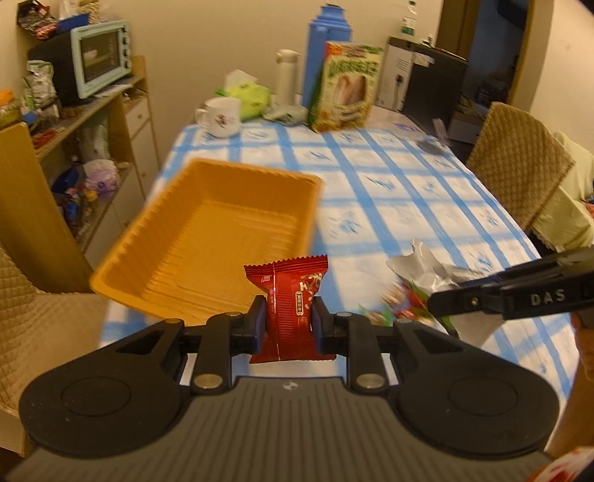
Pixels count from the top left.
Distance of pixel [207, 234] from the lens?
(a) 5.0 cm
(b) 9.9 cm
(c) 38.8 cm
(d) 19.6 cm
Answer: (c)
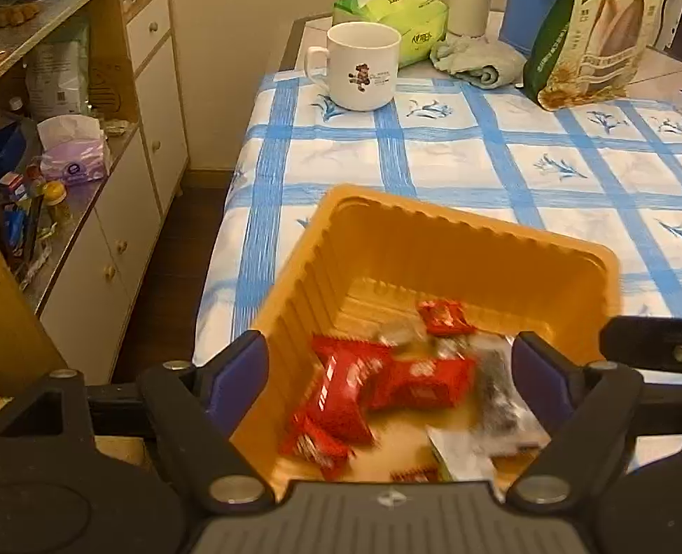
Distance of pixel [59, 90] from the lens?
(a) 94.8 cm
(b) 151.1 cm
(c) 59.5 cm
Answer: (a)
